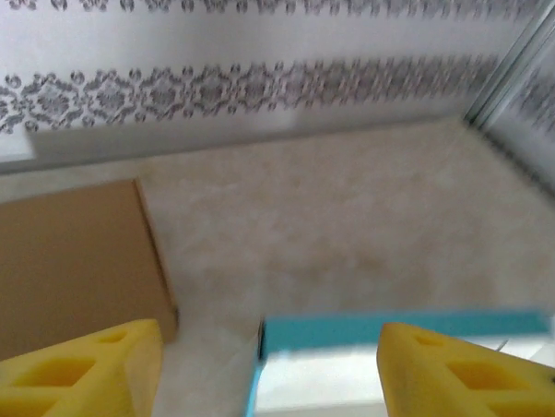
What's the distance between point <231, 140> and point <314, 125>? [m] 0.136 m
How far off is point <272, 8> from whoever took this picture? [m] 0.408 m
I'm checking: point <441, 18> further than 0.3 m from the camera? Write 1 for yes and 0 for no. 1
How far apart, point to point, are point <527, 98> and point <218, 1>? [m] 0.548 m
How much depth separates point <218, 1> from point <527, 98>? [m] 0.244 m
